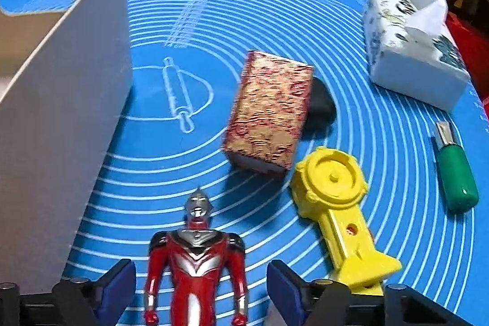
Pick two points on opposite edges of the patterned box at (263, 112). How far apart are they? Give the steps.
Physical size ≈ 3.7 cm
Endpoints: (233, 104), (303, 123)
Apparent size = √((303 − 233)² + (123 − 104)²) = 73 px
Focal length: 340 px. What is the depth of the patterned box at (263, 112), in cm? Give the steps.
Depth = focal length × physical size ÷ apparent size = 340 × 3.7 ÷ 73 = 17.2 cm
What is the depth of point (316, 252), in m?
0.190
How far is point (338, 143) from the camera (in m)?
0.233
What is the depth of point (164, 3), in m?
0.333
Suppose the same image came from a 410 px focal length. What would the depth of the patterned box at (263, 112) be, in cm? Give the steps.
Depth = focal length × physical size ÷ apparent size = 410 × 3.7 ÷ 73 = 20.8 cm
